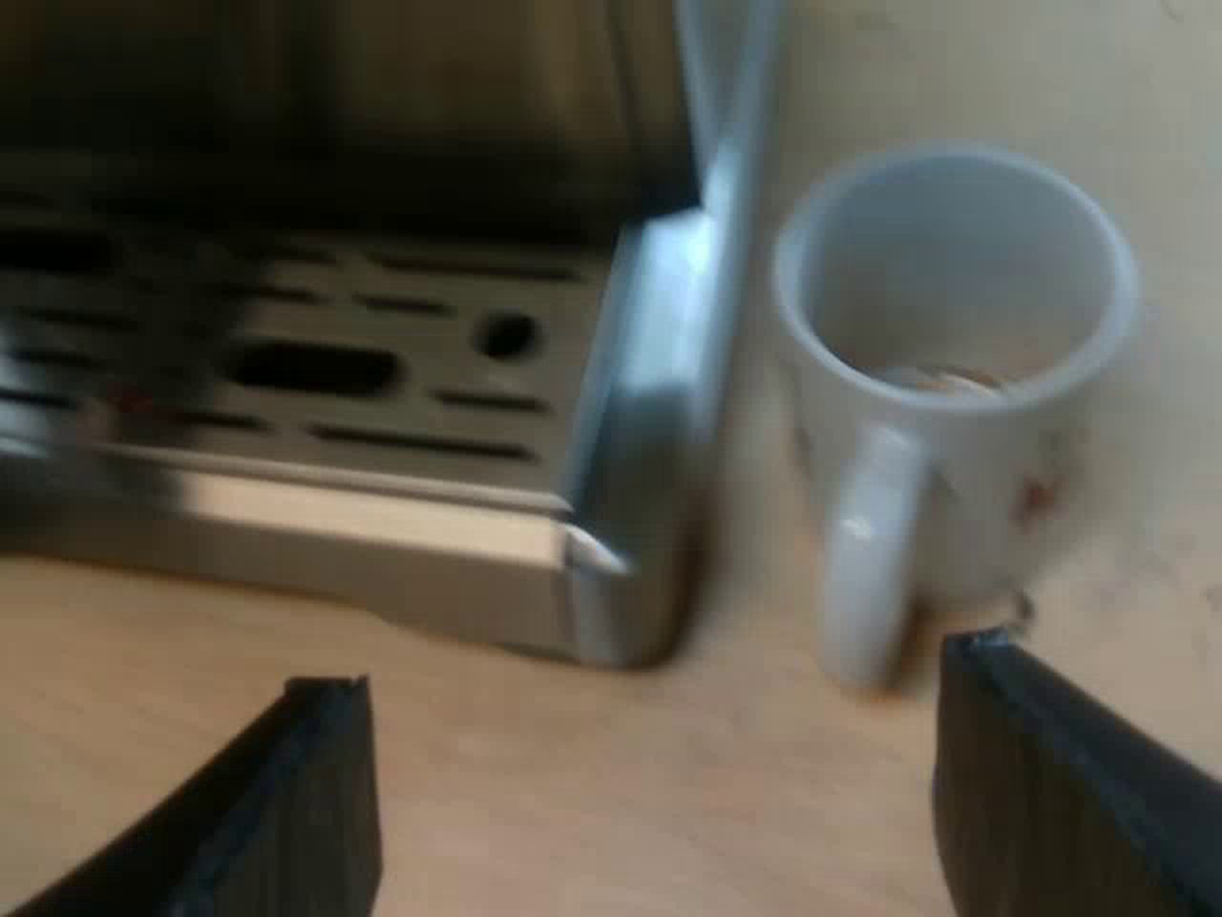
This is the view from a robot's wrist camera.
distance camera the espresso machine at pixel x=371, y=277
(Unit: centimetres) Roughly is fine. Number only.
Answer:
36
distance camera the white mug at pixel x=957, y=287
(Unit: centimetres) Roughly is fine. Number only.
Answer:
34
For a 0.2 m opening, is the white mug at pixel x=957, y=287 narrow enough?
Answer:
Yes.
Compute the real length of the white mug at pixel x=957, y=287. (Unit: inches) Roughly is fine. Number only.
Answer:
5
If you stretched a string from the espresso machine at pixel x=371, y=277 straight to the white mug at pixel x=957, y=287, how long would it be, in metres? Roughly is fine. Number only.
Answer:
0.18
